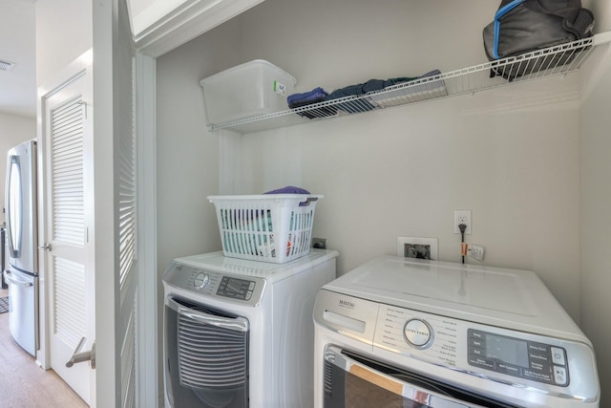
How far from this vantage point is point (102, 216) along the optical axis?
66 cm

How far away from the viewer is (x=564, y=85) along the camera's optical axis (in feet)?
3.66

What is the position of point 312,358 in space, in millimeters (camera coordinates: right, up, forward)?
(35, -754, 1367)

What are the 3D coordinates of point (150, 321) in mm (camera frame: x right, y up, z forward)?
(-809, -613, 1464)

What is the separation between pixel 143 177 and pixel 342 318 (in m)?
1.21

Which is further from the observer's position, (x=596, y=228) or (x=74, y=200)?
(x=74, y=200)

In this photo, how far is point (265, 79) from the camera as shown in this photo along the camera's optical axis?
1.57 metres

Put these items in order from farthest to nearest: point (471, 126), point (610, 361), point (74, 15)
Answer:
point (74, 15) > point (471, 126) > point (610, 361)

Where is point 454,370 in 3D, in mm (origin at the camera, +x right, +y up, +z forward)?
(343, -381, 644)

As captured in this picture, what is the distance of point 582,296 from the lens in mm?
1052

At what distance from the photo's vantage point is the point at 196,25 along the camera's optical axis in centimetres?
118

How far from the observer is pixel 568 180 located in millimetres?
1115

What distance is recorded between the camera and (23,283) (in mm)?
2361

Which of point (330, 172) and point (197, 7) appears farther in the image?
point (330, 172)

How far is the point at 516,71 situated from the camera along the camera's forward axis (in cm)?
112

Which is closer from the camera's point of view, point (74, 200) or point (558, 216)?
point (558, 216)

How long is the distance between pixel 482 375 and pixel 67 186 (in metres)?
2.36

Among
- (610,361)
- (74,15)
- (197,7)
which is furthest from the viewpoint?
(74,15)

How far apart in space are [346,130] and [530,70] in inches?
33.6

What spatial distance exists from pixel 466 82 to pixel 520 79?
0.66 ft

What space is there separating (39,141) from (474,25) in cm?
285

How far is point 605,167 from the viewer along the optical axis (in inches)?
32.4

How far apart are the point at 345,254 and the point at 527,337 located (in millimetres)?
1076
